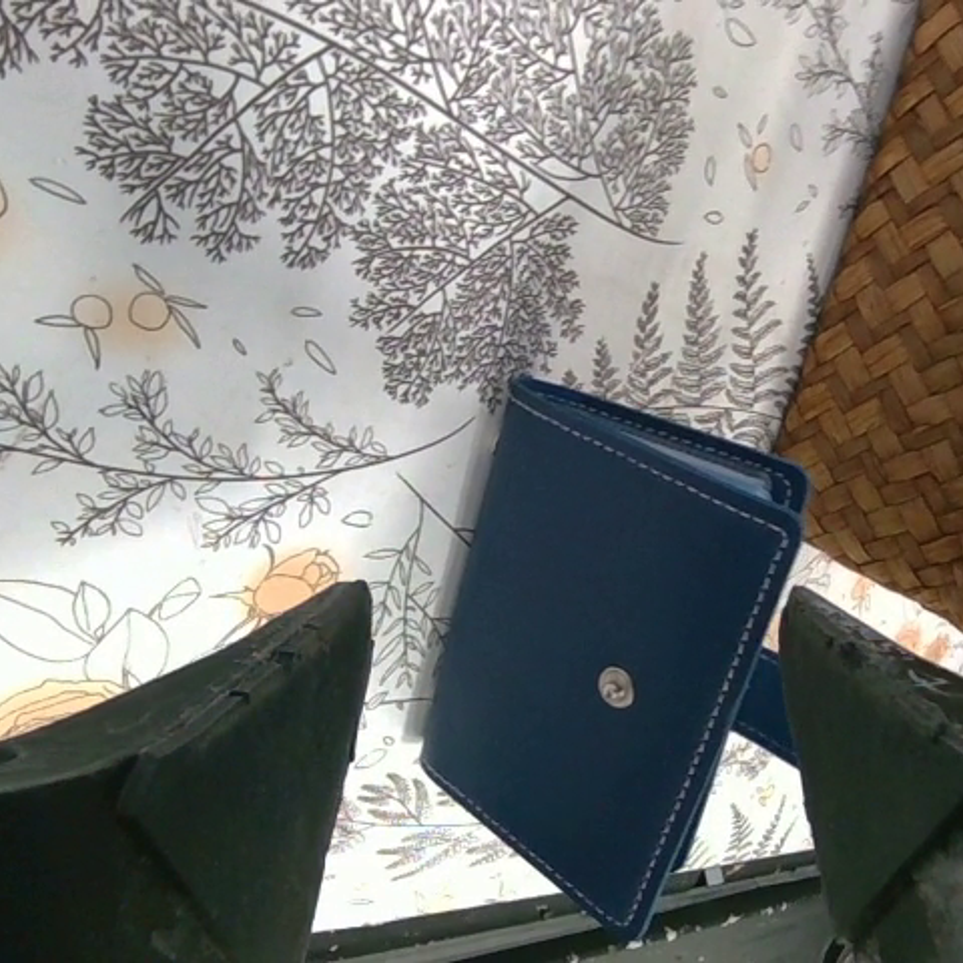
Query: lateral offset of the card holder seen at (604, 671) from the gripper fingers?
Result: Just about 0.7 cm to the right.
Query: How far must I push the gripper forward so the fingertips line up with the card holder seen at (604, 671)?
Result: Close to 1.0 cm.
